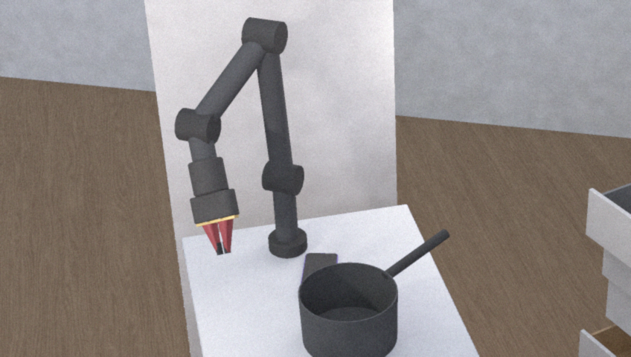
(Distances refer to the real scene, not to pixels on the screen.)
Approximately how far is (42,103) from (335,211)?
2.73 meters

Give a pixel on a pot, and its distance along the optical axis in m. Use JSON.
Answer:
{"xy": [353, 303], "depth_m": 2.667}

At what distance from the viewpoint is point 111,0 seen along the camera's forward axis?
540.8cm

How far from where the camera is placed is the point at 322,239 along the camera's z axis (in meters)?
2.90

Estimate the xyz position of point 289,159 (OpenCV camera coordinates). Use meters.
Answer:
(-0.055, -0.041, 2.731)

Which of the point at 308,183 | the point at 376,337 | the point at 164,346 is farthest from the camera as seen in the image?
the point at 164,346

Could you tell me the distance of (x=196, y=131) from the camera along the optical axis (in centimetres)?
254.8

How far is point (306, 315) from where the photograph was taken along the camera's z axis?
98.44 inches

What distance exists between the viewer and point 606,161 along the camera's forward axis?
489.3 centimetres

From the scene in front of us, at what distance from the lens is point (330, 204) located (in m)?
3.14

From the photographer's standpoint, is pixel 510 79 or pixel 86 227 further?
pixel 510 79

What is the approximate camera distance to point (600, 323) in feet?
13.30

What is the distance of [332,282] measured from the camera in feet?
8.65

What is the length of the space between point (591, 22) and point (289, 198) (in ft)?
7.93

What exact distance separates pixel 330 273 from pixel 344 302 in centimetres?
8.4

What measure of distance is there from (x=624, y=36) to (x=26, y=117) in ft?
8.22

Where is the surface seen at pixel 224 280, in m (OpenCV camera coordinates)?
(-0.200, 0.224, 2.783)

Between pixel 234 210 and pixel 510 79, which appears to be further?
pixel 510 79
